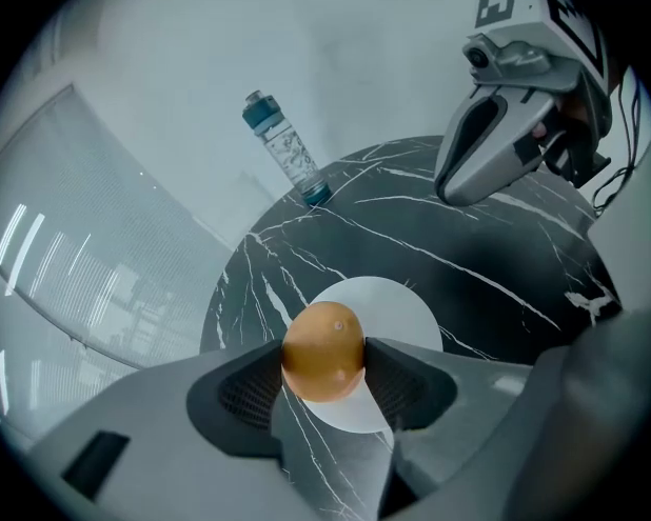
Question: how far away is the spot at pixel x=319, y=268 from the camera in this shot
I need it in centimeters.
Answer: 23.9 cm

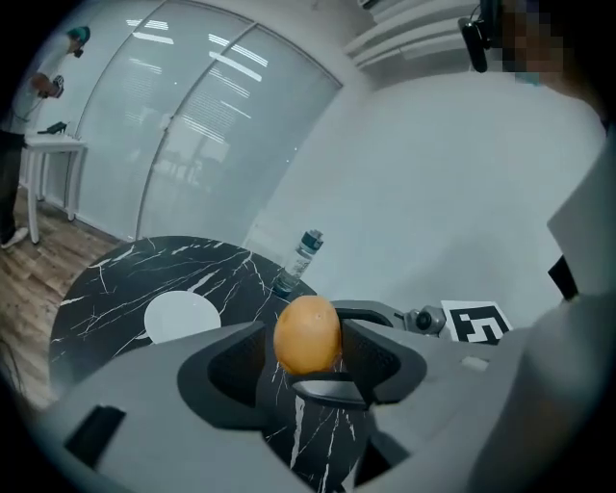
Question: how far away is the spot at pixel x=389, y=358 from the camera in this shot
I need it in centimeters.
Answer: 5.6 cm

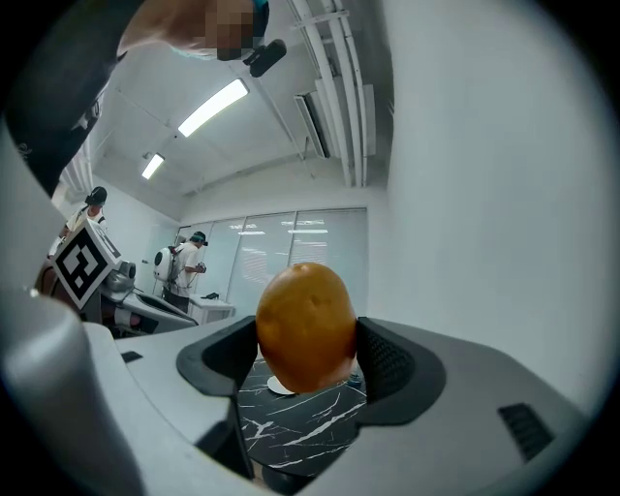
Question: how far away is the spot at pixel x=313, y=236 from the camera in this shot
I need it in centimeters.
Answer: 208.1 cm

